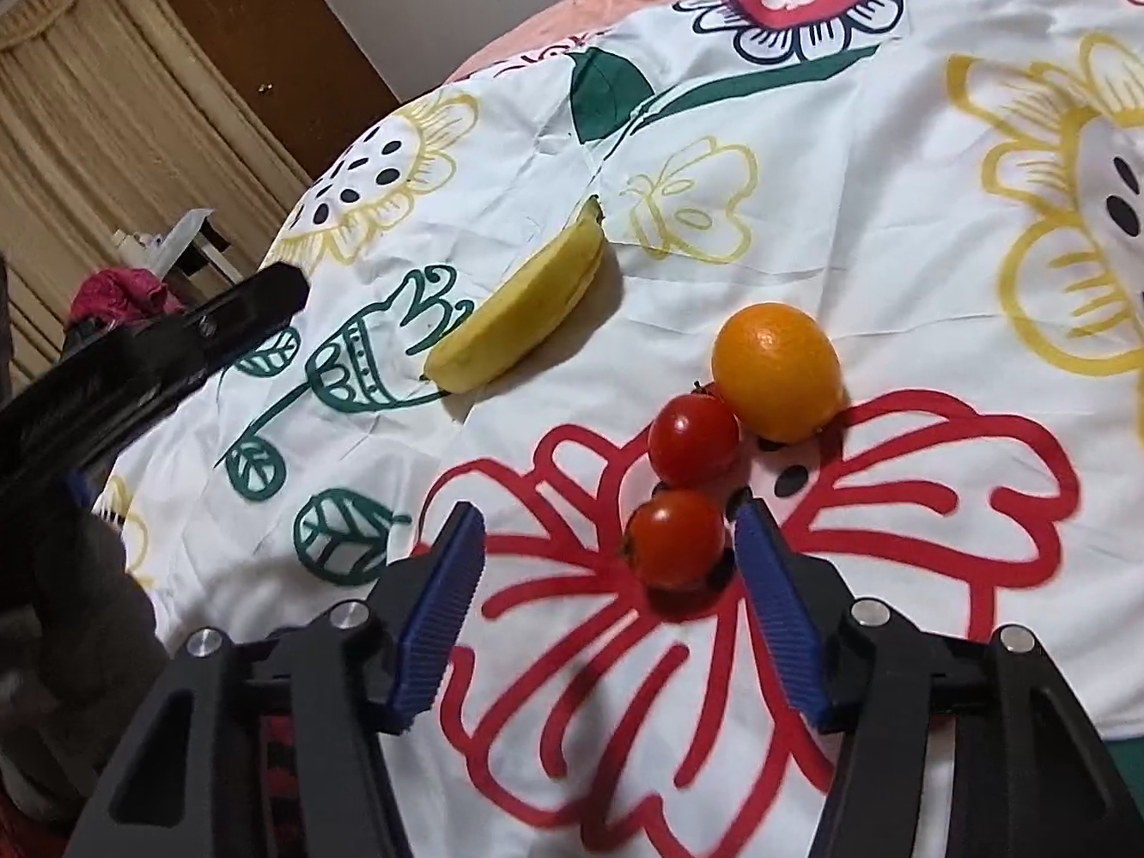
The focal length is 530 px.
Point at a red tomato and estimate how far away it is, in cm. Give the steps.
Pixel: (692, 441)
Edges: (649, 460), (735, 417)
Size in the image = √((735 − 649)² + (460 − 417)²) = 96 px
Real size ≈ 2.9 cm
Distance from the camera = focal length × real size / size in the image = 530 × 2.9 / 96 = 16.0 cm
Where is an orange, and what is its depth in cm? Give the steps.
Pixel: (778, 375)
Edges: (731, 409), (824, 333)
Size in the image = √((824 − 731)² + (409 − 333)²) = 120 px
Real size ≈ 3.5 cm
Distance from the camera = focal length × real size / size in the image = 530 × 3.5 / 120 = 15.5 cm
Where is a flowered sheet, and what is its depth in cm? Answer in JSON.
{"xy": [916, 162], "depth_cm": 16.4}
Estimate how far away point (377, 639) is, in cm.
7.3
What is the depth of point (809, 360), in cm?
14.2
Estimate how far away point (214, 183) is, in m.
2.16
